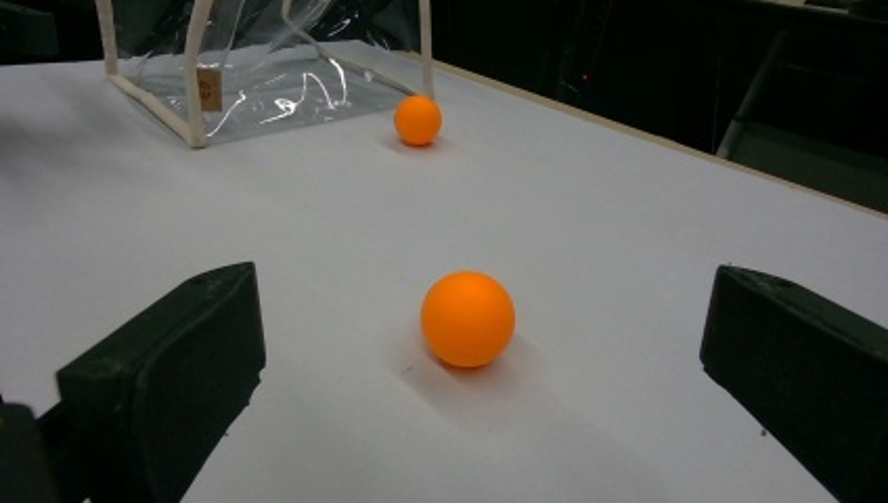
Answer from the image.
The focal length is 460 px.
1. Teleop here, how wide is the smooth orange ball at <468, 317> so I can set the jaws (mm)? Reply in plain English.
The estimated width of the smooth orange ball at <468, 317> is 38 millimetres.
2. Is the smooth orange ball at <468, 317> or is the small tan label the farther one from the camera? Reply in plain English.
Between the smooth orange ball at <468, 317> and the small tan label, the object deeper in the scene is the small tan label.
